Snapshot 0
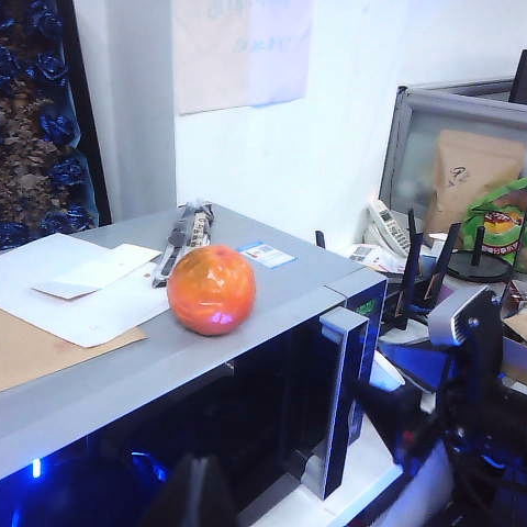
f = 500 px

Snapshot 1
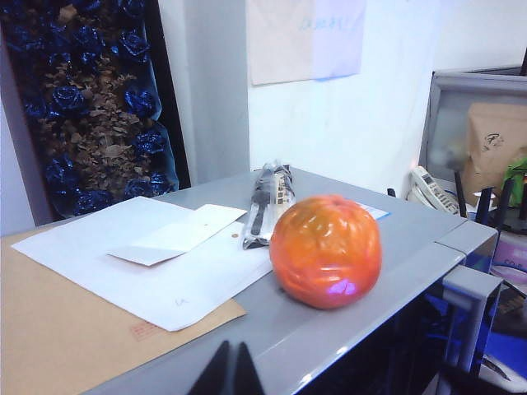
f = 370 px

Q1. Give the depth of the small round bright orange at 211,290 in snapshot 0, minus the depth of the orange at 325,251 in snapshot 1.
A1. 17.3 centimetres

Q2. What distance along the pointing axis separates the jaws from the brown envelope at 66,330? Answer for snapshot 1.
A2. 10.2 centimetres

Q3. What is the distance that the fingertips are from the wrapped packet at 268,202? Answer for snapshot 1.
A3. 33.2 centimetres

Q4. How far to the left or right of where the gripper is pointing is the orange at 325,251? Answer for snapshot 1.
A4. 4.2 centimetres right

